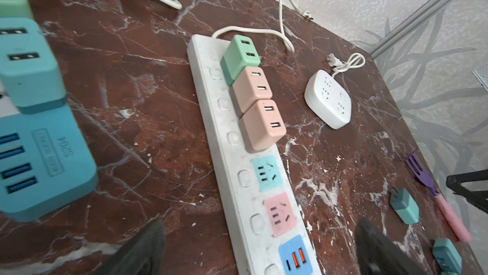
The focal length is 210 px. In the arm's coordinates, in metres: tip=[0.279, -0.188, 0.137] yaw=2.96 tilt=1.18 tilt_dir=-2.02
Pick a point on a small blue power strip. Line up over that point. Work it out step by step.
Small blue power strip: at (30, 166)
Going straight down, the gripper lands at: (177, 254)
Error right in the picture: about -0.112 m
Error up in the picture: about 0.040 m
Picture right, in the arm's axes = (cos(yaw), sin(yaw)) = (cos(2.96), sin(2.96)) = (-0.984, 0.181)
Picture up, in the arm's axes = (-sin(yaw), cos(yaw)) = (-0.181, -0.984)
Move = error right * picture right + error up * picture up = -0.112 * (-0.984, 0.181) + 0.040 * (-0.181, -0.984) = (0.103, -0.060) m
Target = tip + move = (0.279, -0.188) + (0.103, -0.060) = (0.382, -0.248) m
Length of the move = sqrt(0.103^2 + (-0.060)^2) = 0.119 m
Lined up to begin with (within 0.02 m)? 0.119 >= 0.02, so no
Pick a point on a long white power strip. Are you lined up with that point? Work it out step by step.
Long white power strip: at (237, 154)
Going straight down, the gripper lands at: (177, 254)
Error right in the picture: about 0.036 m
Error up in the picture: about 0.086 m
Picture right, in the arm's axes = (cos(yaw), sin(yaw)) = (cos(2.96), sin(2.96)) = (-0.984, 0.181)
Picture up, in the arm's axes = (-sin(yaw), cos(yaw)) = (-0.181, -0.984)
Move = error right * picture right + error up * picture up = 0.036 * (-0.984, 0.181) + 0.086 * (-0.181, -0.984) = (-0.051, -0.078) m
Target = tip + move = (0.279, -0.188) + (-0.051, -0.078) = (0.228, -0.266) m
Length of the move = sqrt((-0.051)^2 + (-0.078)^2) = 0.093 m
Lined up (within 0.02 m)? 0.093 >= 0.02, so no
